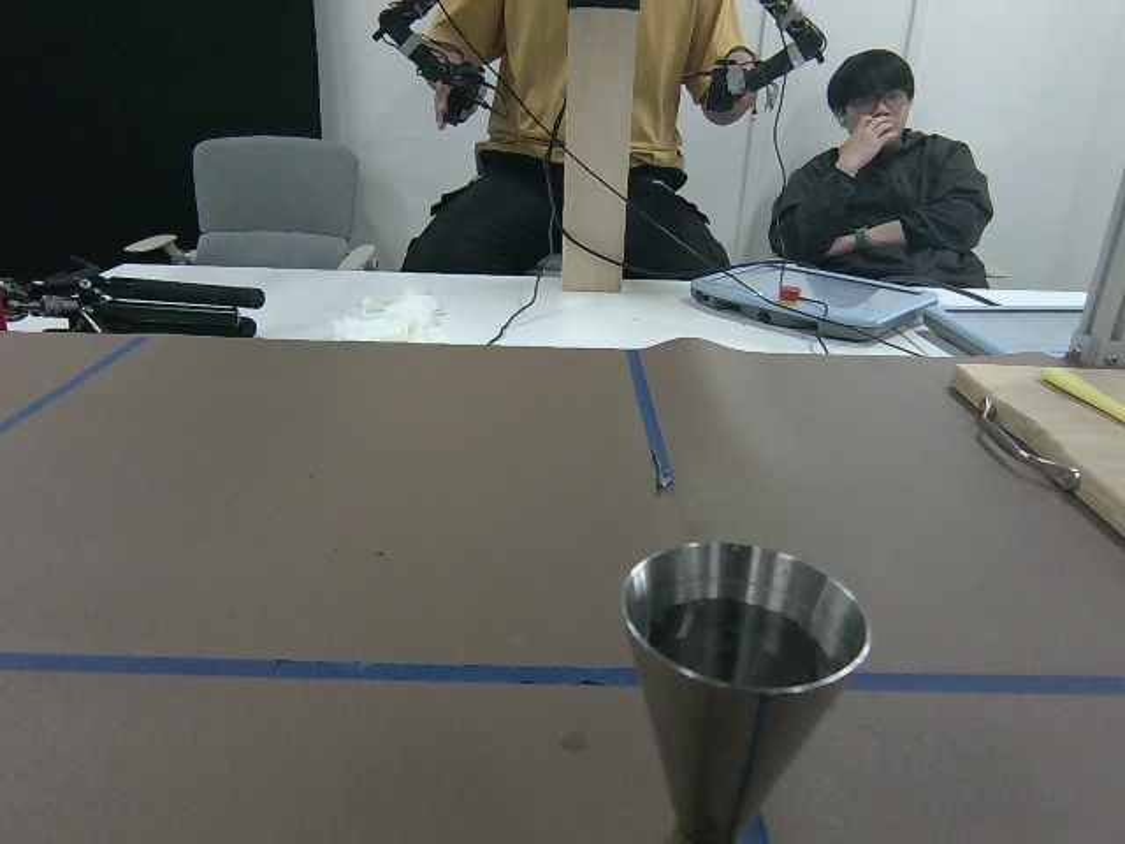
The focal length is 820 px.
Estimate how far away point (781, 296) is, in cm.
111.5
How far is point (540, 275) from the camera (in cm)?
137.7
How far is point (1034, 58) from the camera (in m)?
2.355
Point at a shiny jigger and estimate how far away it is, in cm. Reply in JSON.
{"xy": [747, 640], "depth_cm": 17.5}
